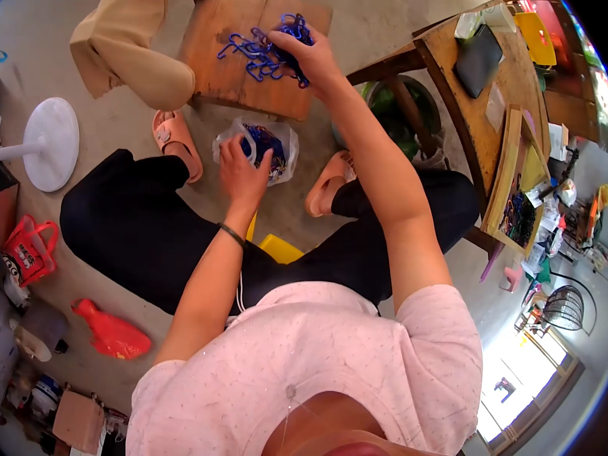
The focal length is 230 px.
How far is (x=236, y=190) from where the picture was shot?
405 mm

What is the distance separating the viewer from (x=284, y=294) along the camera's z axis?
0.369m

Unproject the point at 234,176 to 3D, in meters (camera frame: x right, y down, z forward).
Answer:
(-0.124, -0.093, 0.400)

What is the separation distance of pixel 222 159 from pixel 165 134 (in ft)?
0.994

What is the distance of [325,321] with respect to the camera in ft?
0.729

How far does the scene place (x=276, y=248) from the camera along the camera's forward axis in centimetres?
55.4

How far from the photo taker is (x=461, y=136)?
0.356m

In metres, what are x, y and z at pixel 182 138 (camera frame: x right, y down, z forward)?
(-0.349, -0.263, 0.576)

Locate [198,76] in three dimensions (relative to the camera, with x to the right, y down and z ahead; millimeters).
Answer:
(-196, -295, 347)

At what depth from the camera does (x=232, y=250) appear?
0.359 m

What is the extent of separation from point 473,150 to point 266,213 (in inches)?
25.75

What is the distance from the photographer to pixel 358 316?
231 mm

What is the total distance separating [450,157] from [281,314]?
1.127m

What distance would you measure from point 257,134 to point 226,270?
463 millimetres

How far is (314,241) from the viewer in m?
0.837

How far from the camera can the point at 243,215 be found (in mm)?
390

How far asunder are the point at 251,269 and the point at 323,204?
0.960 ft

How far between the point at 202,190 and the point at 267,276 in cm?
36.8
